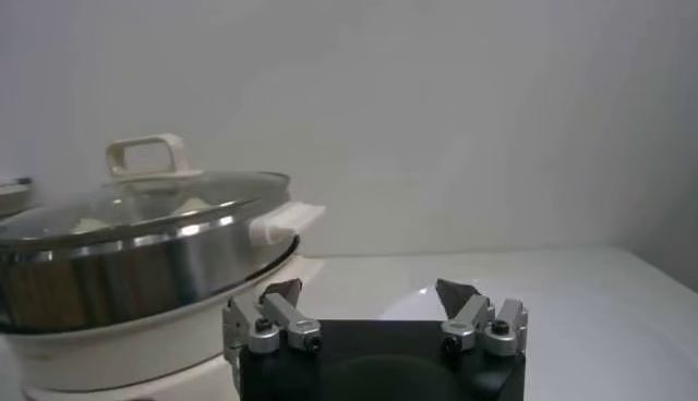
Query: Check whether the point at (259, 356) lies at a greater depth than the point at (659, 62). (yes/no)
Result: No.
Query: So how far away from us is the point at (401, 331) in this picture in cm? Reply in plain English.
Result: Depth: 15.7 cm.
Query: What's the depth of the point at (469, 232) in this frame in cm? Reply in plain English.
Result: About 69.8 cm.
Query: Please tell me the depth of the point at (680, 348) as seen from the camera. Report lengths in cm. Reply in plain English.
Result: 38.9 cm.
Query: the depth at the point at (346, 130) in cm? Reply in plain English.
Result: The depth is 69.4 cm.
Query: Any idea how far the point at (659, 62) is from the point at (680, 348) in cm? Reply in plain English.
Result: Approximately 46.2 cm.
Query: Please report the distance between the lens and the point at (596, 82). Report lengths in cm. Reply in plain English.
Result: The camera is 60.6 cm from the point at (596, 82).
